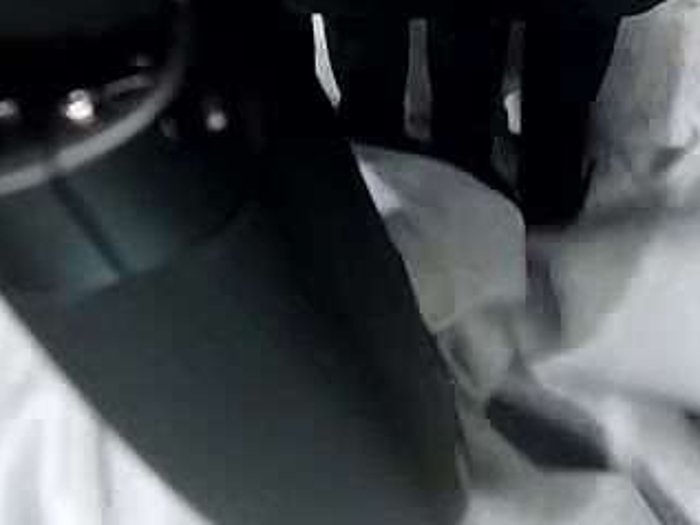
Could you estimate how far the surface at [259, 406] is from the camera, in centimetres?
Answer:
7.6 cm
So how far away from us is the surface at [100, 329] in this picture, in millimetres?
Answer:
68 mm
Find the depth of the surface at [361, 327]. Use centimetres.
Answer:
7.7 cm
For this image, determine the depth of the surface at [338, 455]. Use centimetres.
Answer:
8.3 cm
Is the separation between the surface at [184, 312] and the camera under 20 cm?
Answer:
yes
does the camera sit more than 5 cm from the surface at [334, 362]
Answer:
yes
